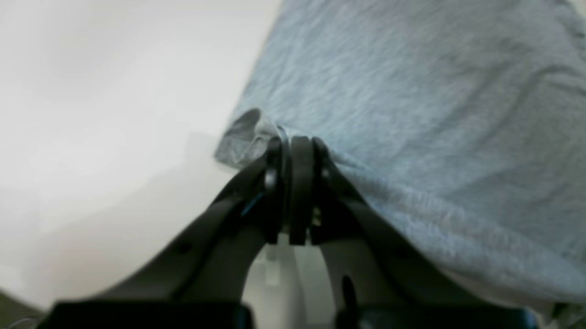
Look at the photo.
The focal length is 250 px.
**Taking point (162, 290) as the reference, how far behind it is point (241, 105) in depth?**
5.5 in

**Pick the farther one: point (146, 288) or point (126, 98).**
point (126, 98)

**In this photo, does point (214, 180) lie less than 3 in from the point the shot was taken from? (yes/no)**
no

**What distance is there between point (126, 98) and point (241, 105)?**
3.1 in

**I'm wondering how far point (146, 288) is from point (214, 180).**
5.5 in

